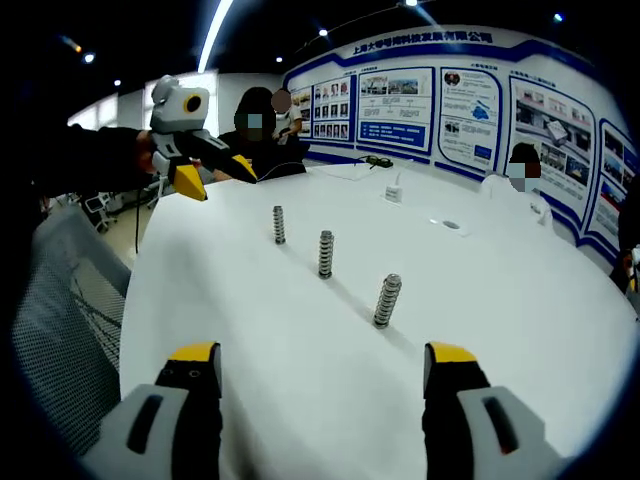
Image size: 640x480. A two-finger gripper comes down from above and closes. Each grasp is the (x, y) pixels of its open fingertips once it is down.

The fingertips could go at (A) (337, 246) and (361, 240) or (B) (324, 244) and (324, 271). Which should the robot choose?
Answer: B

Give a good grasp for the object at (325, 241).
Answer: [[312, 261], [339, 252]]

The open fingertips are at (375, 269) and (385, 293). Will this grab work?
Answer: No

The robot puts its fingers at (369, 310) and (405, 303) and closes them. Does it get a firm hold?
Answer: Yes

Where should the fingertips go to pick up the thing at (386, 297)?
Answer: [[381, 284], [391, 327]]

